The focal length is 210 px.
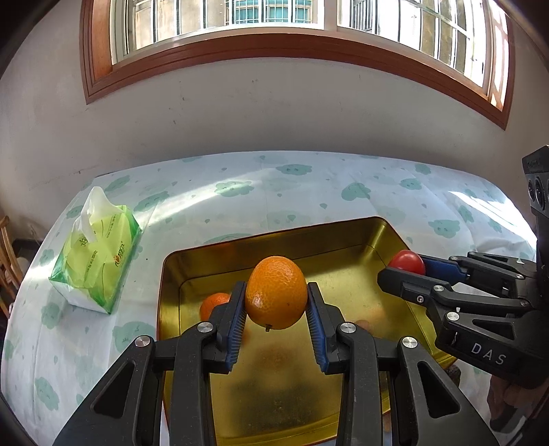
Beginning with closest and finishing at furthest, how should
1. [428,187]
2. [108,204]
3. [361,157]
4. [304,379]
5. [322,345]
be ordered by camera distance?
[322,345] → [304,379] → [108,204] → [428,187] → [361,157]

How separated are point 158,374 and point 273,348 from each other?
0.127 meters

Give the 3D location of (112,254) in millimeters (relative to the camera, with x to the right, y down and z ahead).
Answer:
(-190, 25, 192)

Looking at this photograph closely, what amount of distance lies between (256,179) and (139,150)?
0.470 meters

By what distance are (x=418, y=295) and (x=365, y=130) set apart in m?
0.541

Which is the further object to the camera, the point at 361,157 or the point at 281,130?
the point at 281,130

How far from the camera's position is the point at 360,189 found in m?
0.343

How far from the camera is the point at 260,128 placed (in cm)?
51.5

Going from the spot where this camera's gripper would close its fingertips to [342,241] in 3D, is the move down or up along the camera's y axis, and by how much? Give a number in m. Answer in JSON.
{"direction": "up", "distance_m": 0.024}

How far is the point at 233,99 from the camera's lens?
45.6 cm

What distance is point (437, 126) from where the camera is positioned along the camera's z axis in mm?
454

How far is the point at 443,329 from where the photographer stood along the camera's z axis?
6.9 cm

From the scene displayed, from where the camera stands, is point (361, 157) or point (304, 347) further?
point (361, 157)

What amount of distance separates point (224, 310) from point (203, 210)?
0.771 feet

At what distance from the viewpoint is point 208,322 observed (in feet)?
0.267

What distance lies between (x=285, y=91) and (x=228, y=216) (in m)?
0.374

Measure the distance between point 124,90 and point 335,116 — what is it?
0.618 m

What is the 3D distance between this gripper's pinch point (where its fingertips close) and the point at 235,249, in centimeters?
8.4

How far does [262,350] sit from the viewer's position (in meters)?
0.166

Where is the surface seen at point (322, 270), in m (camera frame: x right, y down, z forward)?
(0.051, 0.042, 0.229)

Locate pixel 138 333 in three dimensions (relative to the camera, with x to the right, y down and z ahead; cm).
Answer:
(-14.2, 10.4, 16.6)

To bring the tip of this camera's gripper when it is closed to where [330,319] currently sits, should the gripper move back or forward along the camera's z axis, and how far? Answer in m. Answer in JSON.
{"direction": "back", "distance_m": 0.045}

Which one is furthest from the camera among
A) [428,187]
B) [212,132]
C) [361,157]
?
[212,132]

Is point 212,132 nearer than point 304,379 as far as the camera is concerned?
No

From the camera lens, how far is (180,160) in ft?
1.381

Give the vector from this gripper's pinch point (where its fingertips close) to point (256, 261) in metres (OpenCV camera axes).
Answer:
(-0.020, -0.004, 0.094)

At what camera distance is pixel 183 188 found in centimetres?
34.5
